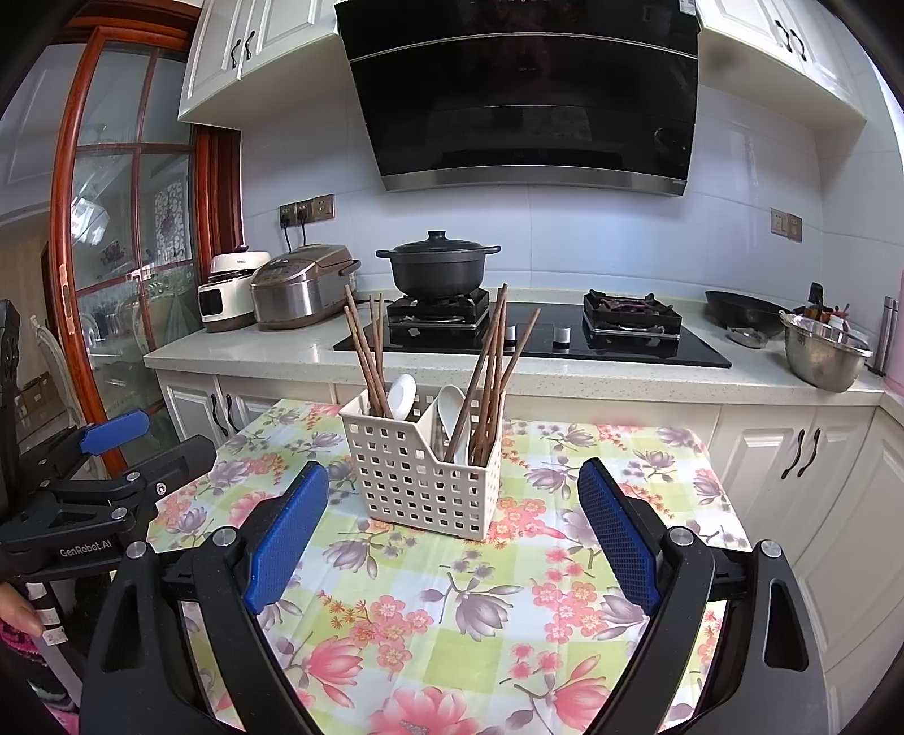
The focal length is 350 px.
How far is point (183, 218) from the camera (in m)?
1.045
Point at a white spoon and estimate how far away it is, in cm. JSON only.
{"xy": [450, 399], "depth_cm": 37.4}
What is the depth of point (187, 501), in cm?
38.3
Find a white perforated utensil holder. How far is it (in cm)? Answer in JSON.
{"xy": [406, 485], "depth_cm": 34.2}
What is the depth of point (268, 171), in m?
1.096
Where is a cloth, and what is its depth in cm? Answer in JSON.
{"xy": [394, 628], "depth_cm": 25.0}
